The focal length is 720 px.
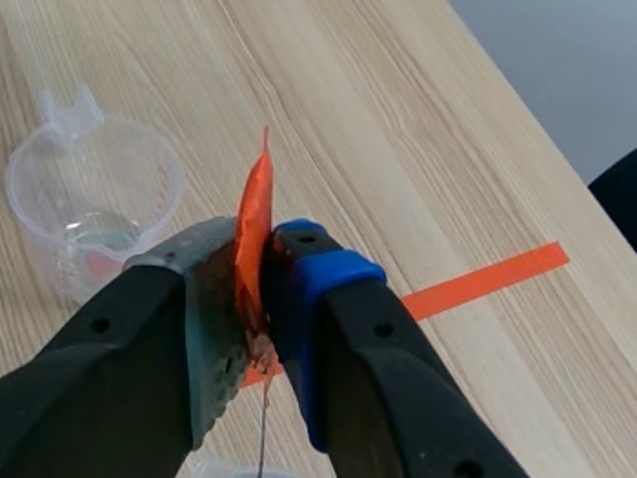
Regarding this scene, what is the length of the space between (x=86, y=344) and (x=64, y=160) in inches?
14.69

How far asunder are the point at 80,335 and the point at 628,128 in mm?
1200

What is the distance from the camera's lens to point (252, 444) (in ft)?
1.394

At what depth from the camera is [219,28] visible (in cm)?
59.7

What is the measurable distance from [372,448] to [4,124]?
489 mm

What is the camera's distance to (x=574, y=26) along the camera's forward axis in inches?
39.78

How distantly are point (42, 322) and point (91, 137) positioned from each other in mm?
116

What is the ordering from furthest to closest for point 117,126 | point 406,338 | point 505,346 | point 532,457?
1. point 505,346
2. point 532,457
3. point 117,126
4. point 406,338

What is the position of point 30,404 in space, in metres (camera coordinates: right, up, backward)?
(-0.029, -0.016, -0.071)

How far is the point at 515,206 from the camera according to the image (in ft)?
1.866

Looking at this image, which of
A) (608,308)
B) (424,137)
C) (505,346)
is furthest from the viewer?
(424,137)

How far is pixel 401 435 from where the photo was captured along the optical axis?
0.228 feet

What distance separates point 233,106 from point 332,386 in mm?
480

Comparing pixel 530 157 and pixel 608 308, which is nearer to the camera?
pixel 608 308

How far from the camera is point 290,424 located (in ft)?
1.428

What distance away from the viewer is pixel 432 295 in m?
0.507

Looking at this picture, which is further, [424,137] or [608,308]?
[424,137]

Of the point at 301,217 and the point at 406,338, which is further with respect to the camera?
the point at 301,217

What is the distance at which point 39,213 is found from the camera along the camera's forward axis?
0.425 meters

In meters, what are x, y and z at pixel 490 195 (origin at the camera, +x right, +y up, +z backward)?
(0.138, 0.035, -0.568)

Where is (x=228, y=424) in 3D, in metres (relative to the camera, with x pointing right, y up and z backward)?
(-0.054, -0.111, -0.427)

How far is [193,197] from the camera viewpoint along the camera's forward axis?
0.505m

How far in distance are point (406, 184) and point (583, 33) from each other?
2.014ft
